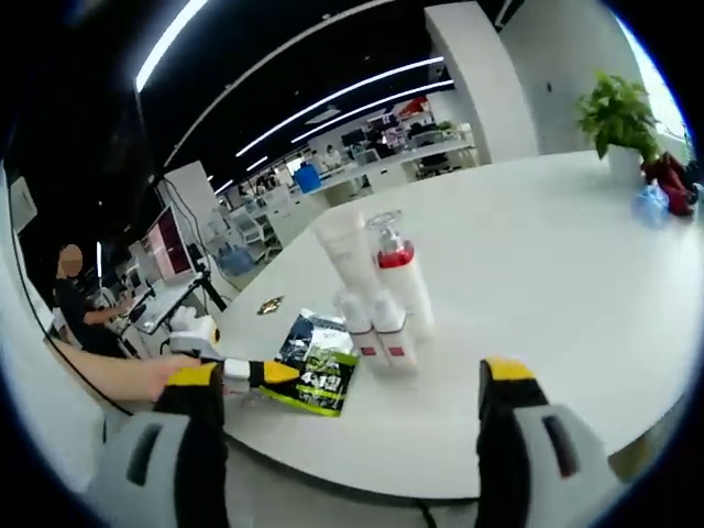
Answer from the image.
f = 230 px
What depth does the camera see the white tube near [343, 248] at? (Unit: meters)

0.248 m.

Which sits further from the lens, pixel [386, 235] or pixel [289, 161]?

Pixel [289, 161].

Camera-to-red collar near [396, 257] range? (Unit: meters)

0.233 m.

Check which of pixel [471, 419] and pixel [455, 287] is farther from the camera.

Pixel [455, 287].

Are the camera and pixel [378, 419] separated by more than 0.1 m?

Yes.

